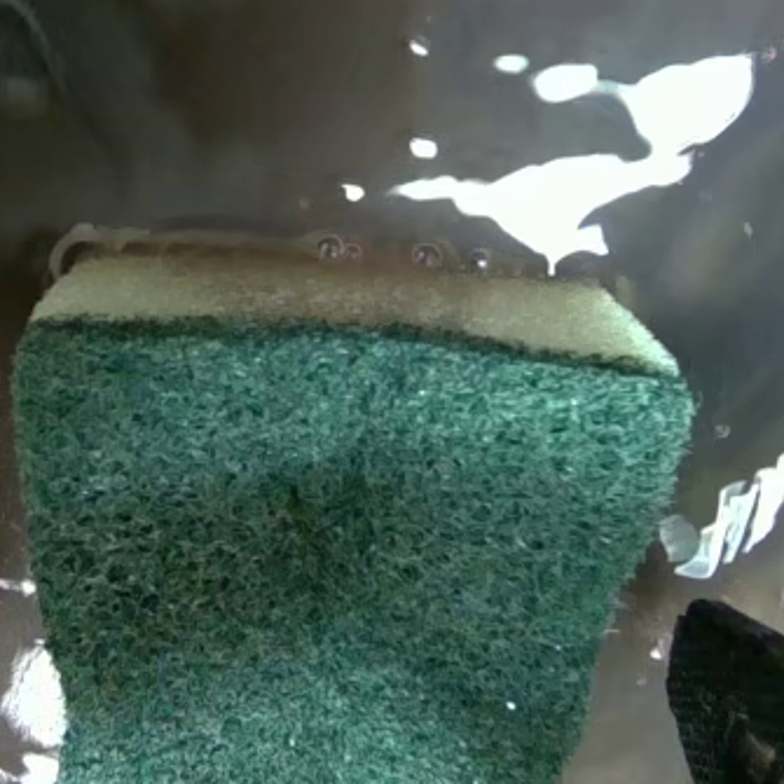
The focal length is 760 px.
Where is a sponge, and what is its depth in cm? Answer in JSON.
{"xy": [347, 525], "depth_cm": 8.1}
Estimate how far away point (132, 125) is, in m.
0.083
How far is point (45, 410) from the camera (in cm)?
7.4
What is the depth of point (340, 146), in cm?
8.4
